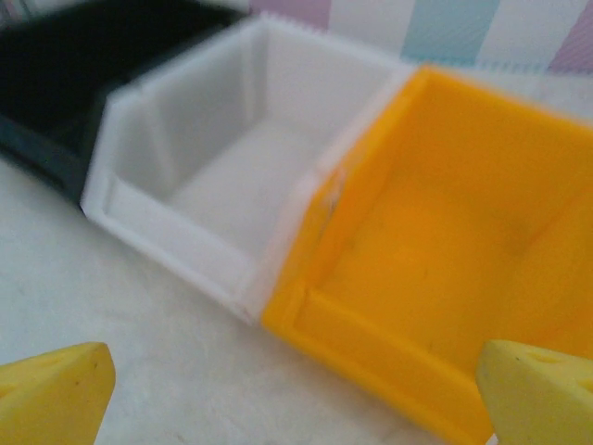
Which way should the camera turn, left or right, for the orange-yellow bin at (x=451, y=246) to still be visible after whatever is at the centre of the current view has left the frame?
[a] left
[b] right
b
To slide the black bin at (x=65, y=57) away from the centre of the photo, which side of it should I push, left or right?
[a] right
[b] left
a
